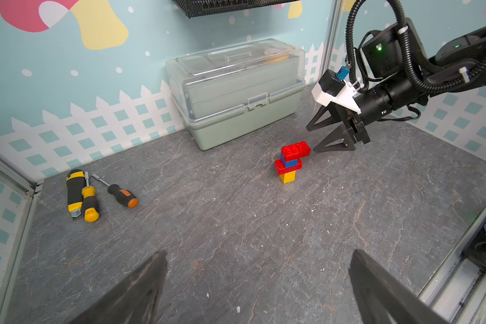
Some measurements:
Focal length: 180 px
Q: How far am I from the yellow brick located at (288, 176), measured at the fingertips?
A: 15.2 inches
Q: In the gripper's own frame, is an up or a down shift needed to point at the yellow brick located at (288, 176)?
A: down
